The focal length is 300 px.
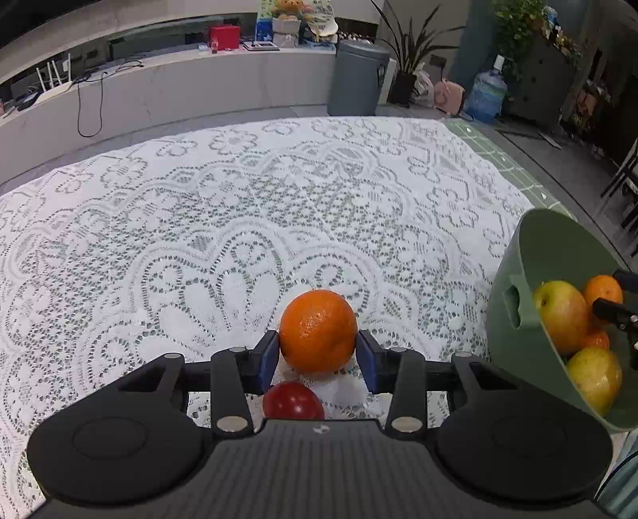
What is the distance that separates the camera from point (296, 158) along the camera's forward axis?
1.047 ft

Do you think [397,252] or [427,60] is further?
[427,60]

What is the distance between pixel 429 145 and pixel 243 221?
1.016ft

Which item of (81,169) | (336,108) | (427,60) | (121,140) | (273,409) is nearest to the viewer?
(273,409)

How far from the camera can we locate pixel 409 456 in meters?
0.050

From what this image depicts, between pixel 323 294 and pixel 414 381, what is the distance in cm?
8.0

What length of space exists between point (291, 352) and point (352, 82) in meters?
1.378

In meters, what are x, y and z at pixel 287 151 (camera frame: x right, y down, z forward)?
(-0.039, -0.134, 0.327)

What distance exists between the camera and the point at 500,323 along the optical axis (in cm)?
16.3

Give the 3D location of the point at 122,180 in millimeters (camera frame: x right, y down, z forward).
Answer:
(-216, -94, 263)

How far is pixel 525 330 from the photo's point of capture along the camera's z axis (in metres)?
0.132

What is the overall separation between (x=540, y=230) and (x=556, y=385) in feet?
0.485

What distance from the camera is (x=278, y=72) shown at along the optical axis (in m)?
1.186

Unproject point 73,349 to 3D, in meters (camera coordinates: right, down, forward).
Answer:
(-0.174, 0.058, 0.149)

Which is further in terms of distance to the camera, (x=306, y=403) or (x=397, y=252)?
(x=397, y=252)

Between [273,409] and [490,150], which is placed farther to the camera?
[490,150]

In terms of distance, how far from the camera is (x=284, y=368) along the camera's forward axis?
17.4 centimetres

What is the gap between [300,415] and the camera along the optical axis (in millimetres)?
135

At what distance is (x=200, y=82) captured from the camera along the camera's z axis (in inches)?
41.84

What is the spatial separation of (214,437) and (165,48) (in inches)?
66.39

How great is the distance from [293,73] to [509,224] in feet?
4.304

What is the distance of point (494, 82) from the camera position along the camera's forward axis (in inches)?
62.96

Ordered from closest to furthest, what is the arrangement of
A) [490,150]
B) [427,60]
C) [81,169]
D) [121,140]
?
[81,169] → [490,150] → [121,140] → [427,60]
